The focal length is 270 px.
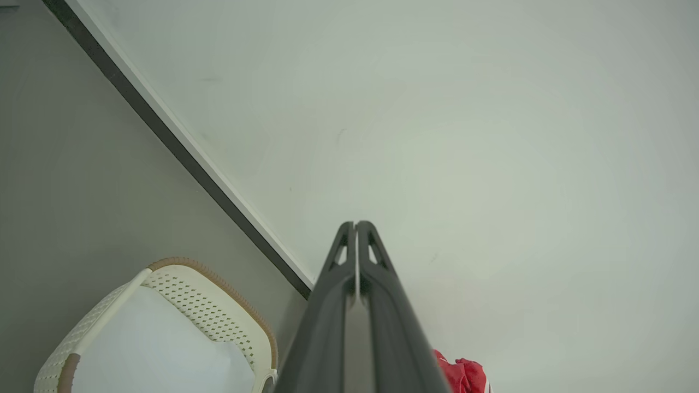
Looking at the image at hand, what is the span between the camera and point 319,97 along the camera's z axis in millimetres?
527

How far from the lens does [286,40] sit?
1.559 ft

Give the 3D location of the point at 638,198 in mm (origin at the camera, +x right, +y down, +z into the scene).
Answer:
(655, -23, 571)

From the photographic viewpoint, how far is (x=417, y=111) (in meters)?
0.52

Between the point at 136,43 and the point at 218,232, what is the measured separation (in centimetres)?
42.8

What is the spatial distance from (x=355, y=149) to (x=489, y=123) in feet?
0.90

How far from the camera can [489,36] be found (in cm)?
44.2

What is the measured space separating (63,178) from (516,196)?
876mm

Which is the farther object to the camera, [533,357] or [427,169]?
[533,357]

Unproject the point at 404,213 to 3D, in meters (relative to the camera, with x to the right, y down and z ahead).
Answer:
(0.140, 0.012, 0.666)

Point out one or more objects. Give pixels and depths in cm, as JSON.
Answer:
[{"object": "clothing", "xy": [464, 377], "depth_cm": 57.7}]

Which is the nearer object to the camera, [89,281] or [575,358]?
[89,281]

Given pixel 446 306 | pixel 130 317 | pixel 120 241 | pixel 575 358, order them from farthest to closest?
pixel 575 358, pixel 446 306, pixel 120 241, pixel 130 317

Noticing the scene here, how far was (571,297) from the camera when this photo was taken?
30.56 inches

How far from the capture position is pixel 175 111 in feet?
1.87

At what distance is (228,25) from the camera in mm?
470

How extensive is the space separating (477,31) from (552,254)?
588mm

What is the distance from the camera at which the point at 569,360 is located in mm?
972
